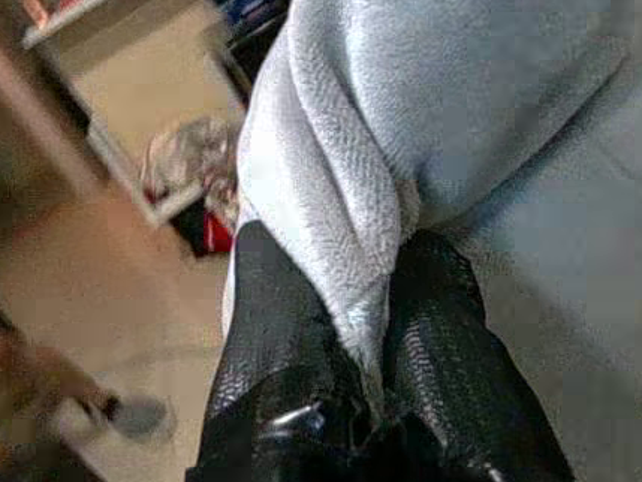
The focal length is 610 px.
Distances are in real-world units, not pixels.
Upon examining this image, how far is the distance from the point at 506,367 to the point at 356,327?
1.6cm

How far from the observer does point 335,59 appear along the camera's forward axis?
0.077 meters

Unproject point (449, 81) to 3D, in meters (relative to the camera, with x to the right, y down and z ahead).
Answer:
(0.016, -0.020, 0.075)

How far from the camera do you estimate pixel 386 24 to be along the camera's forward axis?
0.074 meters

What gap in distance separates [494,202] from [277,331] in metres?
0.046

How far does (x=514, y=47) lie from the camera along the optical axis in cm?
7.5

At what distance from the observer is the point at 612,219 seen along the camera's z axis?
9.5cm

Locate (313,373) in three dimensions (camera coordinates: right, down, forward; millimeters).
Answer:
(-1, 13, 61)

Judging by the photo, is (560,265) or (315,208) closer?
(315,208)

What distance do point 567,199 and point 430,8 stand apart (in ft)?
0.131

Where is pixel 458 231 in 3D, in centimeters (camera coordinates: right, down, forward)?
(2.2, -0.2, 9.7)

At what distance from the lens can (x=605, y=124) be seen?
0.315 ft

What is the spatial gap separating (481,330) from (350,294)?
15 millimetres

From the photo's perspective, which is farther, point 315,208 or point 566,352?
point 566,352

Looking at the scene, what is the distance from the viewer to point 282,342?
64 mm

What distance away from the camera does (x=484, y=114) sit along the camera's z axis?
3.07 inches

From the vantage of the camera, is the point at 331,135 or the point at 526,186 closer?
the point at 331,135

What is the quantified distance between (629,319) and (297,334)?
57 mm

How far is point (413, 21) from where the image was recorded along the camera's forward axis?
0.073 m

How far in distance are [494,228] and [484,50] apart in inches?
1.24

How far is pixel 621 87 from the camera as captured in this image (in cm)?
9.4
